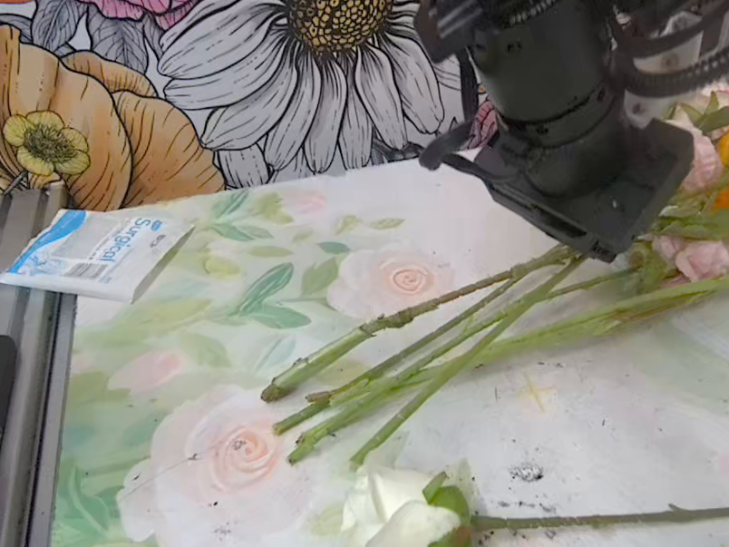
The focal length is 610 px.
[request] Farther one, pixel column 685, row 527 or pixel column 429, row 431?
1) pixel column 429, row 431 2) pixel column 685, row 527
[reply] 1
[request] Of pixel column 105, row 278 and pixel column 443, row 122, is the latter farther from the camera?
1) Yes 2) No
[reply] 1
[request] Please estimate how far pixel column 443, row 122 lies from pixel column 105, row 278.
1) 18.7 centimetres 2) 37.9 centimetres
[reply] 2
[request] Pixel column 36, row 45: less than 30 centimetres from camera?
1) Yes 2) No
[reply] 2
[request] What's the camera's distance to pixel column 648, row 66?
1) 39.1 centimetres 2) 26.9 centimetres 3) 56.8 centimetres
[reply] 2
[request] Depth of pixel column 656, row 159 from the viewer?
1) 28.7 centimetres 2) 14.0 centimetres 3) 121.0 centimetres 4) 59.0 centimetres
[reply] 1
